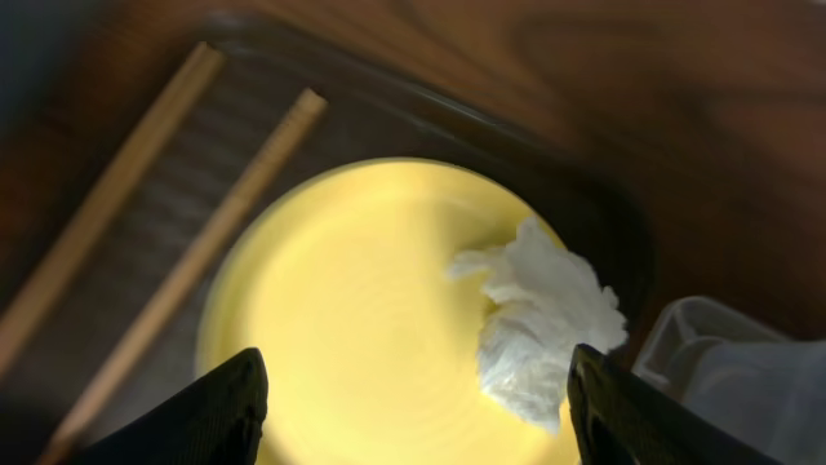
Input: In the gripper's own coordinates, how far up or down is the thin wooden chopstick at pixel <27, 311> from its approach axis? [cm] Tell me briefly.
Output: Go 7.2 cm down.
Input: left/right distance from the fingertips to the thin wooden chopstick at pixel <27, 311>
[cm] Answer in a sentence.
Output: The left-right offset of the thin wooden chopstick at pixel <27, 311> with respect to the end effector is 22.2 cm to the left.
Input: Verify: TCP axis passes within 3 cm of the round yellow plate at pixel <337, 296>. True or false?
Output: false
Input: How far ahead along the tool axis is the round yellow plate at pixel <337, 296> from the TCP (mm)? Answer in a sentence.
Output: The gripper's remaining advance to be level with the round yellow plate at pixel <337, 296> is 127 mm.
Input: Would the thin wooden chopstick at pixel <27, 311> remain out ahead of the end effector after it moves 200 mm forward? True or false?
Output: false
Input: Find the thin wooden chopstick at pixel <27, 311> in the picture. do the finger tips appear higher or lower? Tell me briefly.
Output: In the picture, the finger tips appear lower than the thin wooden chopstick at pixel <27, 311>.
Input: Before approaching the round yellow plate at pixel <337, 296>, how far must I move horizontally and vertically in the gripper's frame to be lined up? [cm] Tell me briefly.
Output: Go 4.1 cm to the left and 6.0 cm down.
